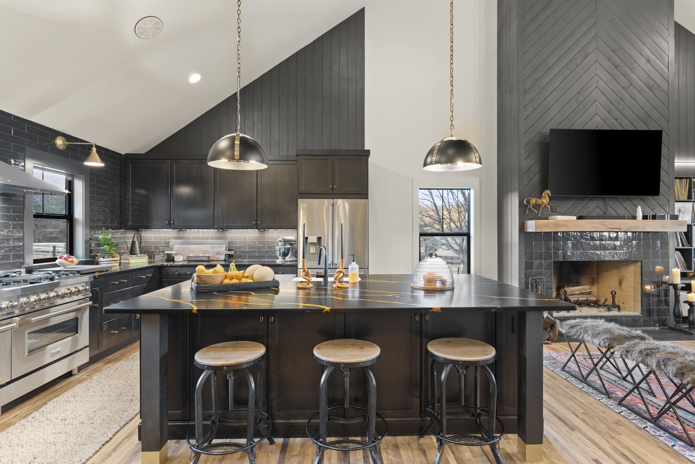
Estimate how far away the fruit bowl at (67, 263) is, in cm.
382.2
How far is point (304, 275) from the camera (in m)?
2.660
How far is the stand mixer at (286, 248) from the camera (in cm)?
499.6
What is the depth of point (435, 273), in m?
2.516
